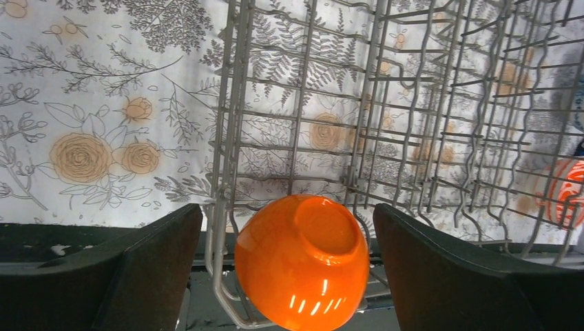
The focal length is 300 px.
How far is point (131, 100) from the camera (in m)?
0.23
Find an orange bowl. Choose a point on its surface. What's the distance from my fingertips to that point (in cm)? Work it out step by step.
Where the fingertips would meet: pixel (289, 206), depth: about 14.9 cm
Orange bowl: pixel (302, 258), depth: about 20.2 cm
Ahead = object depth - fingertip depth = 20.2 - 14.9 = 5.3 cm
Right of the fingertips: about 0.9 cm
Down from the fingertips: about 4.3 cm
Distance = sqrt(ahead^2 + right^2 + down^2) = sqrt(5.3^2 + 0.9^2 + 4.3^2) = 6.9 cm
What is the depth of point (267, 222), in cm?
22.6
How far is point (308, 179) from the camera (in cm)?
30.6
